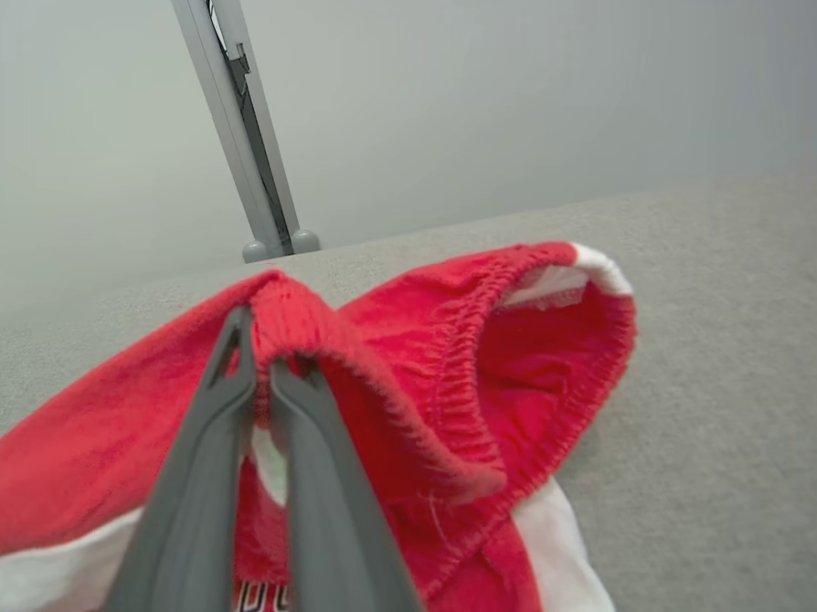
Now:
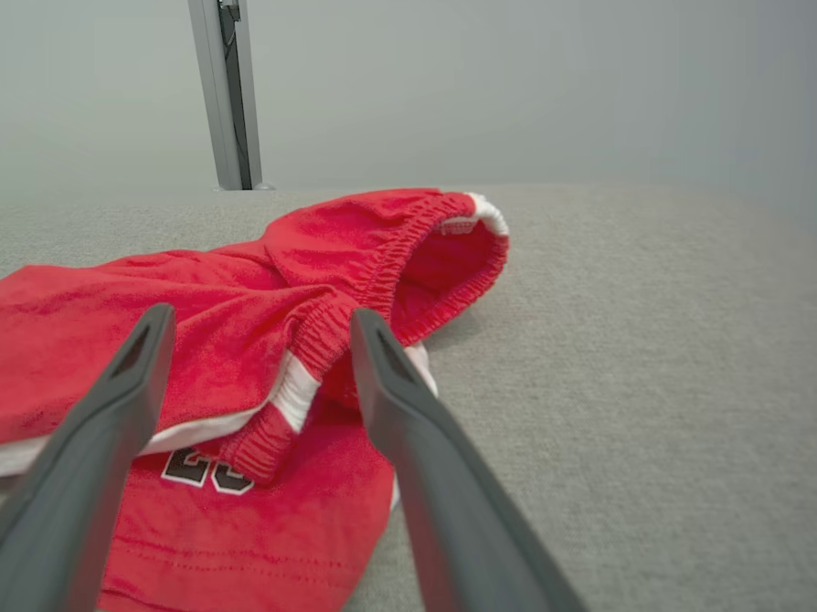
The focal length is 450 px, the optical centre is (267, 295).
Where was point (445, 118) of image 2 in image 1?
[488, 126]
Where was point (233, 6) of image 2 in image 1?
[241, 58]
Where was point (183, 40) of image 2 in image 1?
[191, 102]
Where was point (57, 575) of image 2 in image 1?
on the gripper
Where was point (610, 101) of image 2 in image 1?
[679, 72]
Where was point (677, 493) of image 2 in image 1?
out of view
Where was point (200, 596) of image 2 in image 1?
out of view
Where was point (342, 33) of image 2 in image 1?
[357, 60]
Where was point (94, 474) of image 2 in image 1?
on the gripper
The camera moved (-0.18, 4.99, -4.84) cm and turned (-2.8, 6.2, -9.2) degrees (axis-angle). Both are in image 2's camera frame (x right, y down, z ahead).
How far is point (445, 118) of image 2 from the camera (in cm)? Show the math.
Match in image 1: (488, 126)
Lens distortion: small
With the camera's turn undone = (488, 126) rotated by (2.8, -6.2, 9.2) degrees = (458, 142)
Shift in y = 142 − 118 = 24 px
Pixels from centre = 142 − 295 = -153 px
Depth = (focal length × move down − pixels from centre × move ahead) / shift = (450 × 4.99 − (-153) × (-4.84)) / 24 = (2245.5 − 740.52) / 24 = 1504.98 / 24 = 62.7 cm
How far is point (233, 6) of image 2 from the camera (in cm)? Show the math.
Match in image 1: (241, 58)
Lens distortion: small
With the camera's turn undone = (241, 58) rotated by (2.8, -6.2, 9.2) degrees = (232, 22)
Shift in y = 22 − 6 = 16 px
Pixels from centre = 22 − 295 = -273 px
Depth = (focal length × move down − pixels from centre × move ahead) / shift = (450 × 4.99 − (-273) × (-4.84)) / 16 = (2245.5 − 1321.32) / 16 = 924.18 / 16 = 57.8 cm
